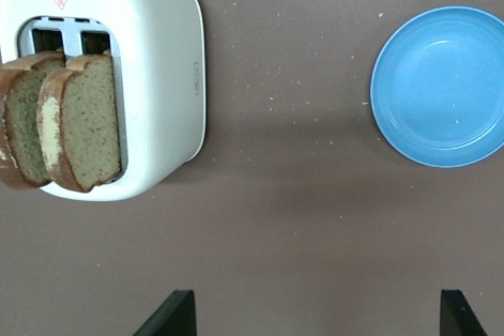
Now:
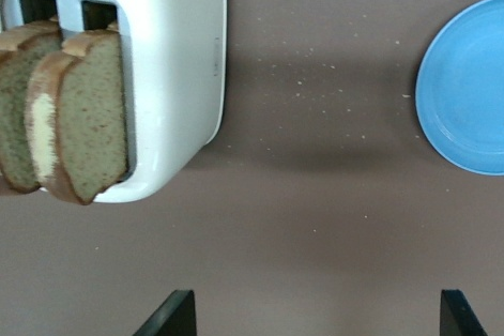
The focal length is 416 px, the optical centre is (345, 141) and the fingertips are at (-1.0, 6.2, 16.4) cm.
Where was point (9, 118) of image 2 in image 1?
[23, 122]
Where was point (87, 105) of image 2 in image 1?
[85, 109]
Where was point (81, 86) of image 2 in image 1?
[81, 93]
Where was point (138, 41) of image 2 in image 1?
[127, 62]
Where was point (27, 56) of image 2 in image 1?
[38, 75]
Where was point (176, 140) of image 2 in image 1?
[161, 144]
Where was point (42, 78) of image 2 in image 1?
[49, 86]
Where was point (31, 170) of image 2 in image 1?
[41, 167]
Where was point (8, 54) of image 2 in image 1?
[23, 72]
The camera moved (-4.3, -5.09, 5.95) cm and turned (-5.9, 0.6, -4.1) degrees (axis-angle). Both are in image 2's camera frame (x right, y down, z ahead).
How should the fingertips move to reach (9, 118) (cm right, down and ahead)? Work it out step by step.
In image 1: (23, 122)
Lens distortion: small
With the camera's turn undone = (23, 122) rotated by (5.9, -0.6, 4.1) degrees = (15, 55)
Shift in y = 55 - 118 = -63 px
Pixels from centre = 55 - 141 = -86 px
Depth = (focal length × move down - pixels from centre × move ahead) / shift = (416 × (-5.09) - (-86) × 5.95) / (-63) = (-2117.44 - (-511.7)) / (-63) = -1605.74 / (-63) = 25.5 cm
Right of the camera ≈ -20.9 cm
Down from the camera ≈ -1.5 cm
From the fingertips = (right, down, depth) - fingertips = (-20.9, -1.5, 25.5) - (-1.0, 6.2, 16.4) = (-19.9, -7.7, 9.1) cm
Would closing now pinch that exact spot? no
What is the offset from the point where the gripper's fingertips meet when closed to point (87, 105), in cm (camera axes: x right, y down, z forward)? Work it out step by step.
In image 1: (85, 109)
Lens distortion: small
With the camera's turn undone = (85, 109) rotated by (5.9, -0.6, 4.1) degrees = (79, 46)
Shift in y = 46 - 105 = -59 px
Pixels from centre = 46 - 141 = -95 px
Depth = (focal length × move down - pixels from centre × move ahead) / shift = (416 × (-5.09) - (-95) × 5.95) / (-59) = (-2117.44 - (-565.25)) / (-59) = -1552.19 / (-59) = 26.3 cm
Right of the camera ≈ -16.5 cm
Down from the camera ≈ -2.4 cm
From the fingertips = (right, down, depth) - fingertips = (-16.5, -2.4, 26.3) - (-1.0, 6.2, 16.4) = (-15.5, -8.6, 9.9) cm
Would closing now pinch that exact spot? no
